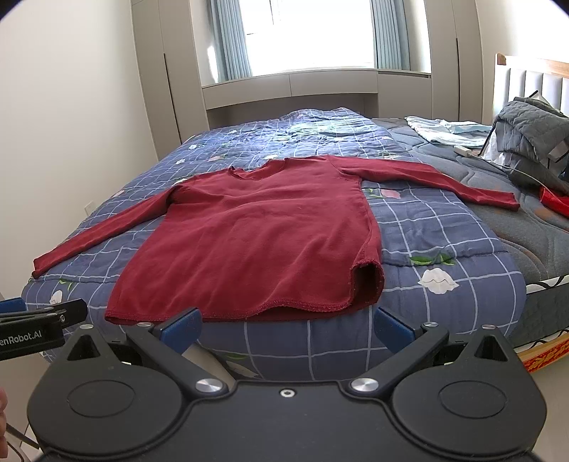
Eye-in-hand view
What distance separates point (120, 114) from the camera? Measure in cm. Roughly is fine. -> 152 centimeters
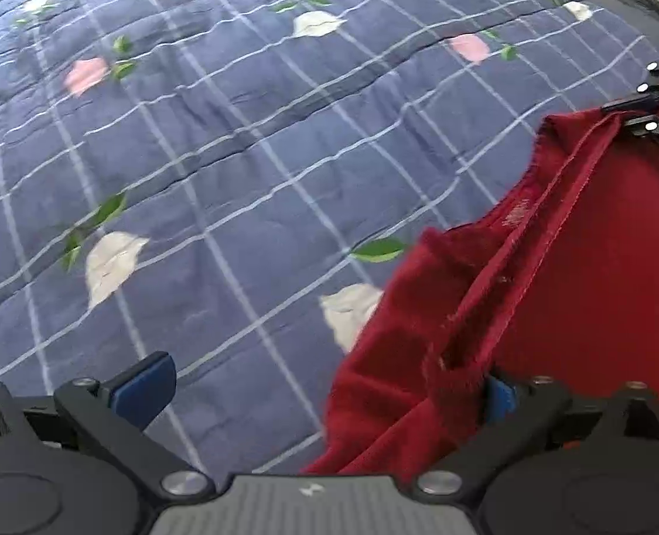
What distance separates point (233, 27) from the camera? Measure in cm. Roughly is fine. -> 36 centimeters
